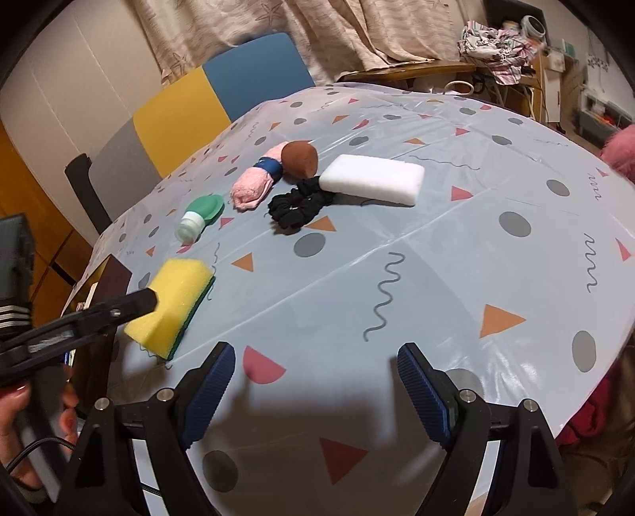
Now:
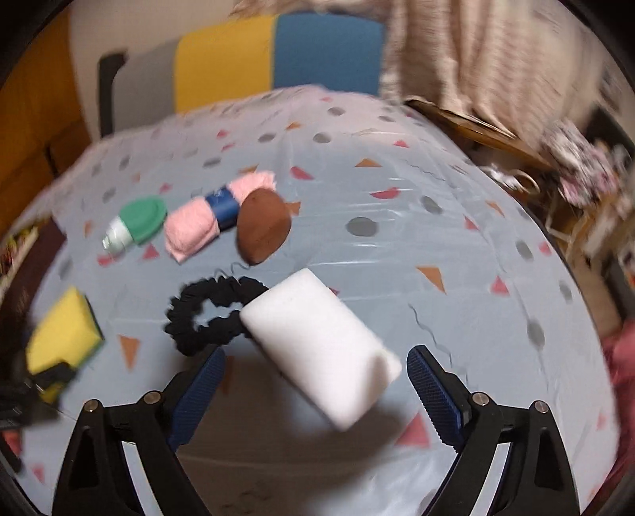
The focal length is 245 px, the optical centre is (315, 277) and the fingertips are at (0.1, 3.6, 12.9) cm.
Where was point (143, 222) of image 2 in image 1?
[209, 206]
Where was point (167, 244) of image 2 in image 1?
[239, 205]
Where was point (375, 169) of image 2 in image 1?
[346, 118]
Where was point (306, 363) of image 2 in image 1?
[371, 180]
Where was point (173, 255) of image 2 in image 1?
[247, 207]
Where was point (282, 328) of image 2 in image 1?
[347, 175]
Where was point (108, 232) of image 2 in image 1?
[182, 222]
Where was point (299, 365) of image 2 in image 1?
[368, 183]
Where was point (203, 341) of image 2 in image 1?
[304, 217]
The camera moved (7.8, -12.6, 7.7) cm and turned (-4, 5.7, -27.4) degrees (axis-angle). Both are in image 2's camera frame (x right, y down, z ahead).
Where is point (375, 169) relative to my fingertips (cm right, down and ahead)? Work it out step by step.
In image 1: (346, 118)
Lens distortion: too large to triangulate
Estimated depth ~ 29.7 cm
Right of the camera ~ 8.1 cm
Down from the camera ~ -14.5 cm
From the fingertips = (right, down, depth) - fingertips = (8.1, -14.5, 29.7) - (0.1, 3.6, 12.9) = (8.0, -18.1, 16.8) cm
Between the fingers? no
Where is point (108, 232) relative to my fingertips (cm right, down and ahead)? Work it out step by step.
In image 1: (182, 222)
Lens distortion: significant, but it mostly cancels in the depth
With the camera's turn undone = (182, 222) rotated by (4, -5.7, 27.4) degrees = (194, 134)
Disparity in y = 134 - 232 = -98 px
Pixels from centre = 134 - 277 = -143 px
Depth = (focal length * move down - pixels from centre * move ahead) / disparity = (245 * (-12.6) - (-143) * 7.7) / (-98) = (-3087 - (-1101.1)) / (-98) = -1985.9 / (-98) = 20.3 cm
Right of the camera ~ -23.9 cm
Down from the camera ~ -5.3 cm
From the fingertips = (right, down, depth) - fingertips = (-23.9, -5.3, 20.3) - (0.1, 3.6, 12.9) = (-24.0, -8.9, 7.4) cm
Between the fingers? no
